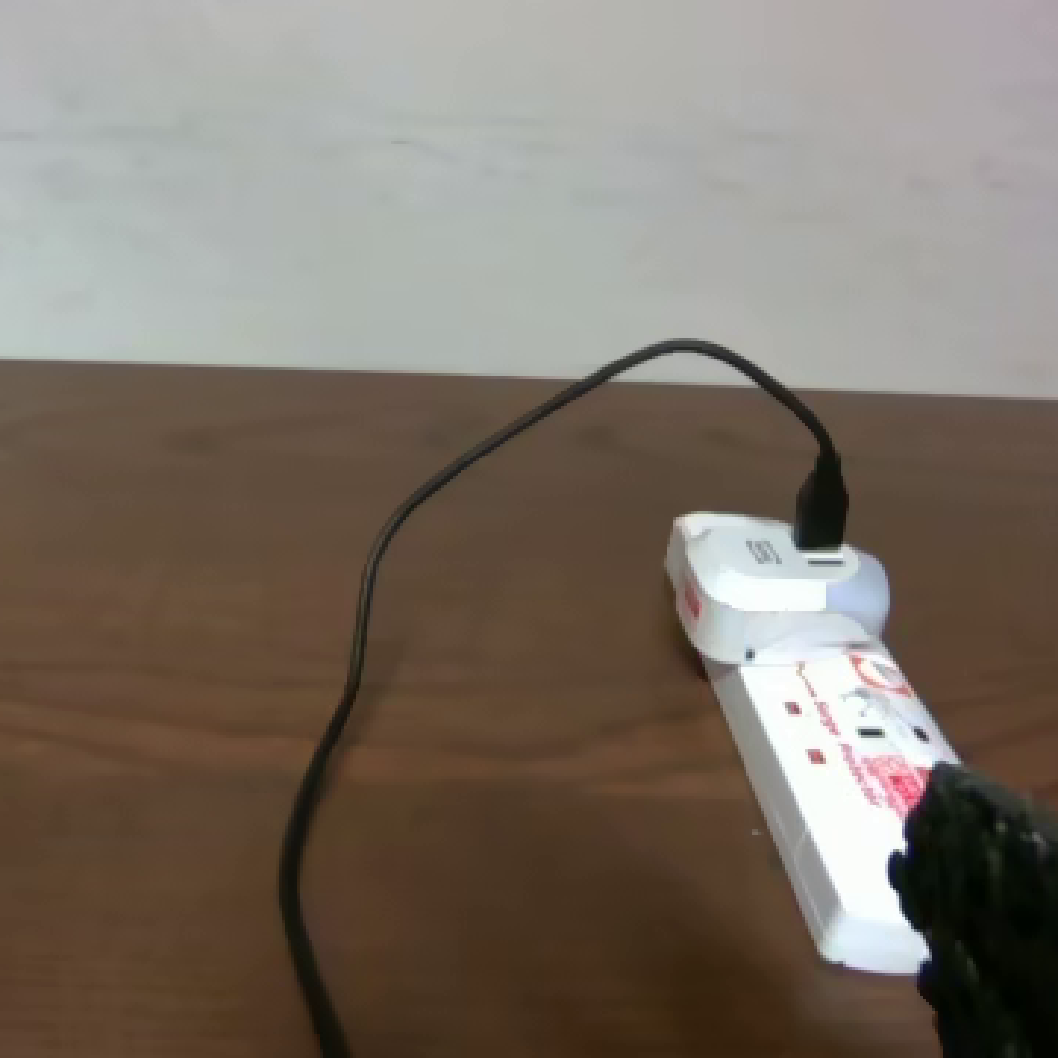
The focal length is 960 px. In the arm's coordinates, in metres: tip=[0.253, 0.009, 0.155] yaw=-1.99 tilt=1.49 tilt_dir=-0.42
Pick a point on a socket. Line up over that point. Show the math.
Socket: at (841, 780)
Spot straight below the gripper: below the image
Error right in the image ≈ 0.134 m
Error up in the image ≈ 0.153 m
Image right, in the arm's axes = (cos(yaw), sin(yaw)) = (cos(-1.99), sin(-1.99)) = (-0.407, -0.913)
Image up, in the arm's axes = (-sin(yaw), cos(yaw)) = (0.913, -0.407)
Move = error right × image right + error up × image up = 0.134 × (-0.407, -0.913) + 0.153 × (0.913, -0.407) = (0.085, -0.185) m
New position = tip + move = (0.253, 0.009) + (0.085, -0.185) = (0.338, -0.176) m
Distance to move = √(0.085² + (-0.185)²) = 0.204 m
Lined up to begin with (within 0.02 m)? 0.204 ≥ 0.02, so no
